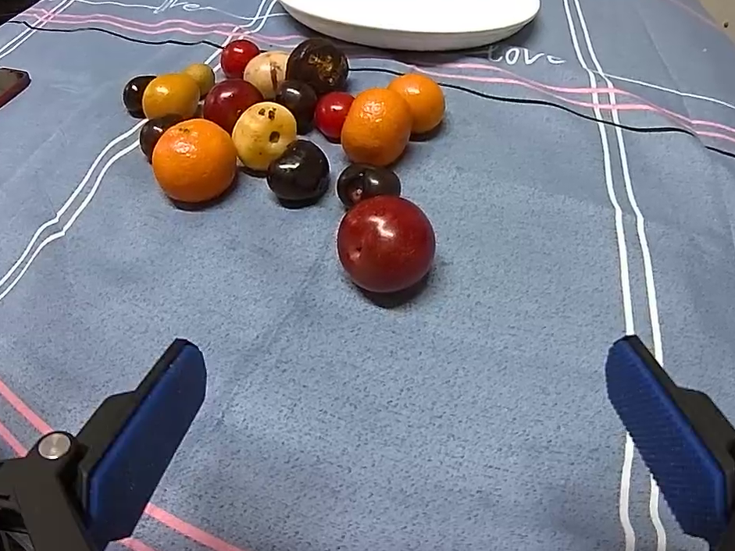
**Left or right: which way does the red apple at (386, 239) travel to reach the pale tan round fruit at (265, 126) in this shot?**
left

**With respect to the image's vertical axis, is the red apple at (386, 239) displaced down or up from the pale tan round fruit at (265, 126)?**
down

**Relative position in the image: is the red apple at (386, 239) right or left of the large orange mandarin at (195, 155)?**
right

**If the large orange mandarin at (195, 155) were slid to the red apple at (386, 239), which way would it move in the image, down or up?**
down

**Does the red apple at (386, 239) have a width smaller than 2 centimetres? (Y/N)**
N

